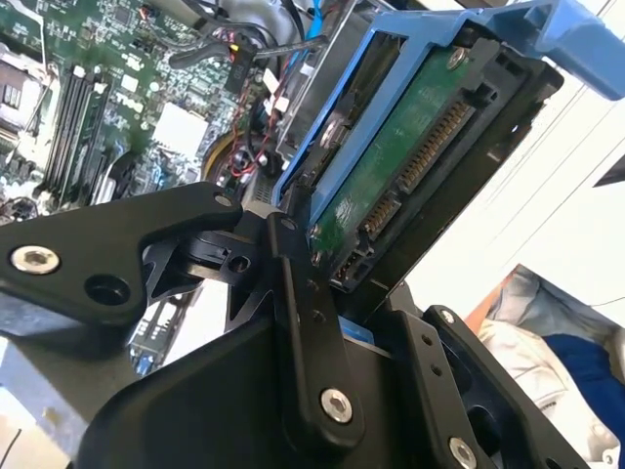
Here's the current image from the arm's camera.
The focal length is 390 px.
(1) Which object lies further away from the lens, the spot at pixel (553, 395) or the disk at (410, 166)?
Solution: spot at pixel (553, 395)
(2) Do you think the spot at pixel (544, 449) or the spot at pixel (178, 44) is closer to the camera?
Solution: spot at pixel (544, 449)
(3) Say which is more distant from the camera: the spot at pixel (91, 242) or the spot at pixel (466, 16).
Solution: spot at pixel (466, 16)
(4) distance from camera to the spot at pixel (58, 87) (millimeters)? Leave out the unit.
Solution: 381
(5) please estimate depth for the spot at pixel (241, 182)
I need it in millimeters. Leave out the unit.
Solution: 400
